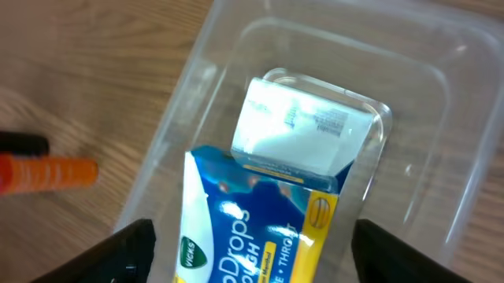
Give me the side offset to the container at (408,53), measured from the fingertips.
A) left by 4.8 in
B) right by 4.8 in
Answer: B
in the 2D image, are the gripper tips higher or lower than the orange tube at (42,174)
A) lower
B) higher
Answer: A
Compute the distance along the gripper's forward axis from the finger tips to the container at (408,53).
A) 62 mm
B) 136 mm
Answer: B
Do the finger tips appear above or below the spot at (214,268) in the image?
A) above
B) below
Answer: A
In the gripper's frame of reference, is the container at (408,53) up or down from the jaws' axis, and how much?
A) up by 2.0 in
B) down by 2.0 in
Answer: A
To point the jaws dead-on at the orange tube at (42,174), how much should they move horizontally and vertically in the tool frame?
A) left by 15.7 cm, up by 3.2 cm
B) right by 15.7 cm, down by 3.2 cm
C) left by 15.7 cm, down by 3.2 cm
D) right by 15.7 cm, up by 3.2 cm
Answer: C
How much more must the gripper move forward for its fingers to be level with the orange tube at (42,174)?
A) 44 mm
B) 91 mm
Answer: B
